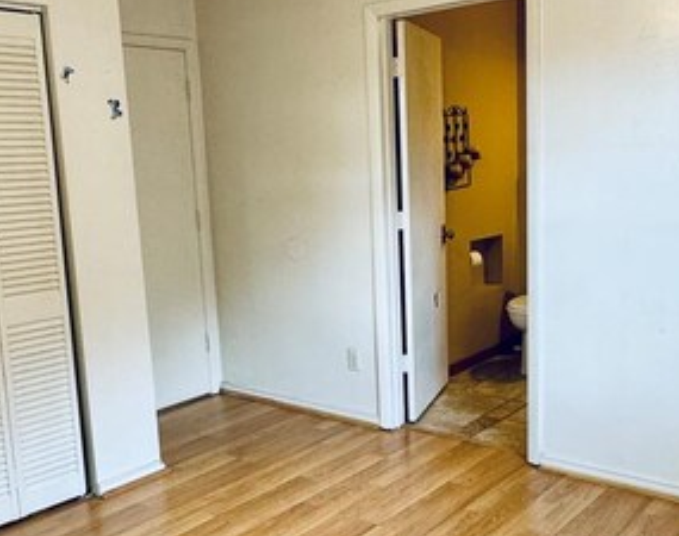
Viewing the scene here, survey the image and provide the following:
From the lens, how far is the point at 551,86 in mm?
3042

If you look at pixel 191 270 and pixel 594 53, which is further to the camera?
pixel 191 270

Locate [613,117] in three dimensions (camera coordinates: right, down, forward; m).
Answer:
(1.02, -0.56, 2.92)

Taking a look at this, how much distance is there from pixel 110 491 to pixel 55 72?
174 centimetres

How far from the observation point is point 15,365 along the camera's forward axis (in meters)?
2.80

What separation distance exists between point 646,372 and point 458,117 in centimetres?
239

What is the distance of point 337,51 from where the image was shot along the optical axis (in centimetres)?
365

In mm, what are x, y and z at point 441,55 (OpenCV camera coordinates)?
(595, -1251, 4553)

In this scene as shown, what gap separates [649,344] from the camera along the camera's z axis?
295 centimetres

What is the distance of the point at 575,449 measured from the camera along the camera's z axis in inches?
126

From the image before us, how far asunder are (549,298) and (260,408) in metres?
1.81

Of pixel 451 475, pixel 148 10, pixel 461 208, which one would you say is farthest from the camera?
pixel 461 208

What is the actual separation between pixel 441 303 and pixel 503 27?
217cm

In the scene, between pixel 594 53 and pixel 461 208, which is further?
pixel 461 208

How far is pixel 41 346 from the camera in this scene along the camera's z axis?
289 centimetres

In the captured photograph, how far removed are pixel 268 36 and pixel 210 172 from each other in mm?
864

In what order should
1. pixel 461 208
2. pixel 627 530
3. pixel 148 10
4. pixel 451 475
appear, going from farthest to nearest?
pixel 461 208 > pixel 148 10 > pixel 451 475 > pixel 627 530

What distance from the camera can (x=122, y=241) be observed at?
310cm

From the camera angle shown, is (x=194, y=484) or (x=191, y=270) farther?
(x=191, y=270)

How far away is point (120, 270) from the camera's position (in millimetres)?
3094

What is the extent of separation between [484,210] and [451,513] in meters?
2.71

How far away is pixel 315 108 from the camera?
3.78 m

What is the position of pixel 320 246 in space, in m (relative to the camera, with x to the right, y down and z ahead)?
(-0.11, -0.11, 3.89)
